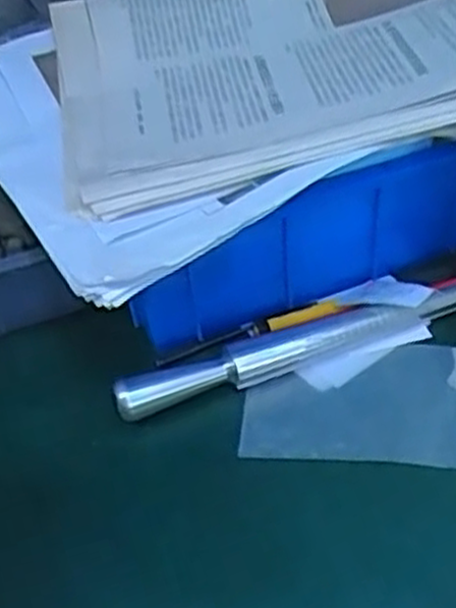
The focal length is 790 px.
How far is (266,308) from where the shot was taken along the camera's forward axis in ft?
1.455

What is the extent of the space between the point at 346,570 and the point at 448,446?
8.4 cm

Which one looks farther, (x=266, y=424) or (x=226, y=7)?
(x=226, y=7)

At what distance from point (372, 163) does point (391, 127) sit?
22mm

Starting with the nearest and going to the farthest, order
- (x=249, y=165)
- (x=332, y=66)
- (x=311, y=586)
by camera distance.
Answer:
(x=311, y=586) → (x=249, y=165) → (x=332, y=66)

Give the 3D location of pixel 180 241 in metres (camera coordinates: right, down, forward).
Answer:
(-0.021, -0.027, 0.355)

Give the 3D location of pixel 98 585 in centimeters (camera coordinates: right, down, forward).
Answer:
(-5.8, 12.6, 35.1)

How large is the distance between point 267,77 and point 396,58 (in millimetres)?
71

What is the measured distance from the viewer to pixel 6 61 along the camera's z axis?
534 millimetres

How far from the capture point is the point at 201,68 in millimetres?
452

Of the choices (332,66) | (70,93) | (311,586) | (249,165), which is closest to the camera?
(311,586)

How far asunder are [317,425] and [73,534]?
0.130 metres

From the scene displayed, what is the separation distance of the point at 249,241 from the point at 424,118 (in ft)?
0.341

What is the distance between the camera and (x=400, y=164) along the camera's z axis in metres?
0.403

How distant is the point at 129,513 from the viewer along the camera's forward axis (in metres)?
0.369

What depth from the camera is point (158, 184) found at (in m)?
0.385

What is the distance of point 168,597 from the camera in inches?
13.26

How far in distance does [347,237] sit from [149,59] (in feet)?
0.505

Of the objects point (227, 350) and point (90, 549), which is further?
point (227, 350)

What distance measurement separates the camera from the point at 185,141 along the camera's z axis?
400 mm

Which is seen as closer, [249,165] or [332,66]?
[249,165]

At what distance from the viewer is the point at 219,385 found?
16.14 inches

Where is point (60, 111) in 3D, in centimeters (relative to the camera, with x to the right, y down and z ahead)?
(-9.2, -10.7, 46.0)
